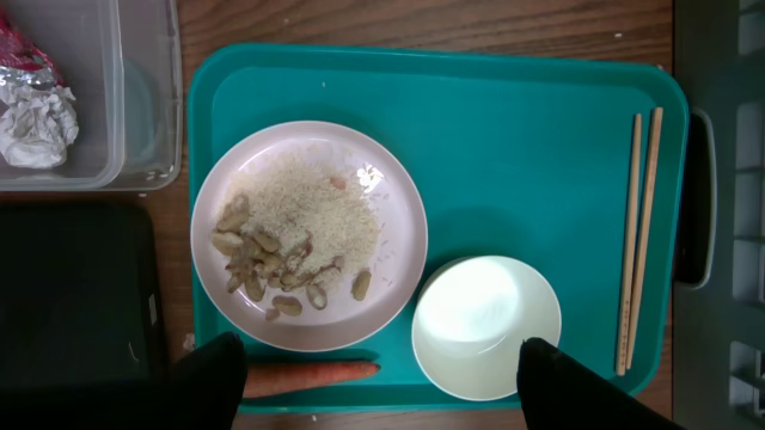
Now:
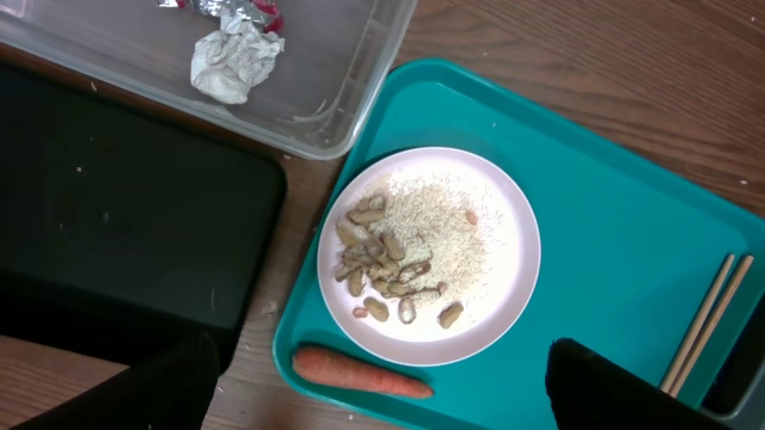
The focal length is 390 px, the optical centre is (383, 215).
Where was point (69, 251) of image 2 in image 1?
out of view
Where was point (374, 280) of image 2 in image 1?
[269, 278]
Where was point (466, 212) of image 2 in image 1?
[331, 179]
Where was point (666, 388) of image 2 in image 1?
[629, 278]
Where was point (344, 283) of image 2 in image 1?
[241, 292]
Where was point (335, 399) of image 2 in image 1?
[284, 406]
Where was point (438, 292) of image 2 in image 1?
[335, 267]
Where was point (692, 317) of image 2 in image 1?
[625, 194]
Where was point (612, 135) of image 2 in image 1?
[453, 45]
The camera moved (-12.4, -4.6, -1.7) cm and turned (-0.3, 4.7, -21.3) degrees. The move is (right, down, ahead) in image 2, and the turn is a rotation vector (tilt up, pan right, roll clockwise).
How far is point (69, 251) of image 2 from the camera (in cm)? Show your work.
Match in image 1: out of view, so can't triangulate
Estimated depth ≈ 30.5 cm
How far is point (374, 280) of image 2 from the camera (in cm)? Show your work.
Match in image 1: (269, 278)
Lens distortion: small
Without the rotation = (269, 278) rotated by (0.3, -4.7, 21.3) degrees = (219, 225)
Disparity in x = 219 - 374 = -155 px
Pixels from centre = 219 - 383 = -164 px
Depth = (focal length * move right - pixels from centre * move ahead) / disparity = (390 * (-12.4) - (-164) * (-1.7)) / (-155) = (-4836 - 278.8) / (-155) = -5114.8 / (-155) = 33.0 cm
